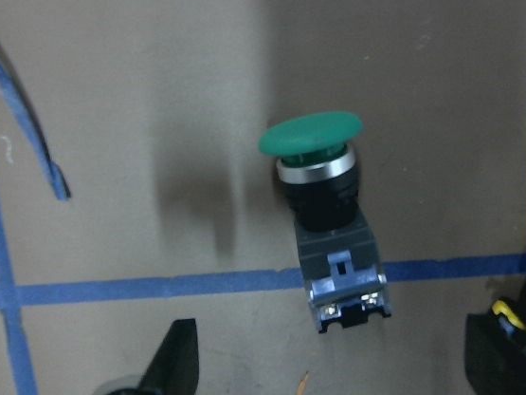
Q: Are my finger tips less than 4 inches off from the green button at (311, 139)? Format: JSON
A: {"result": true}
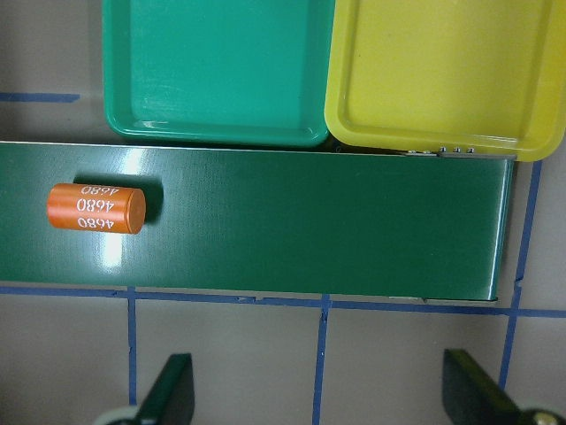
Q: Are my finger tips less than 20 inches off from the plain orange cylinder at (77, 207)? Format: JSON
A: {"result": true}
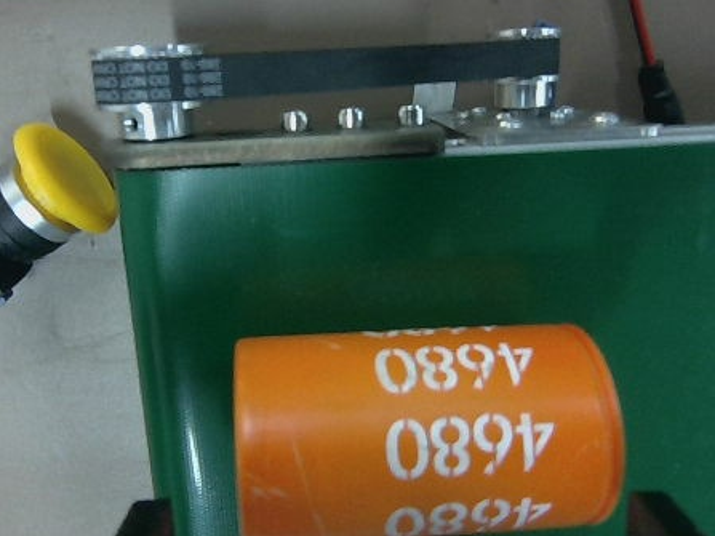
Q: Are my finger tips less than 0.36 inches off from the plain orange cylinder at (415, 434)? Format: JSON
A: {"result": false}
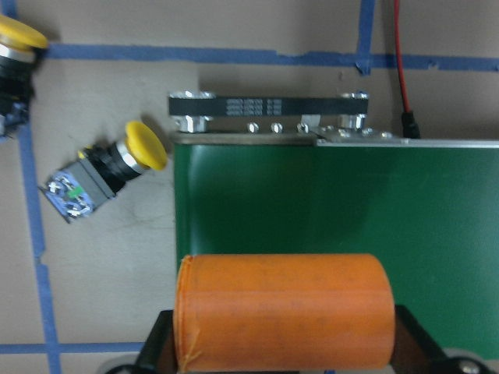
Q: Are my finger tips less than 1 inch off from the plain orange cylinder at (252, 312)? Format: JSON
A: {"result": false}
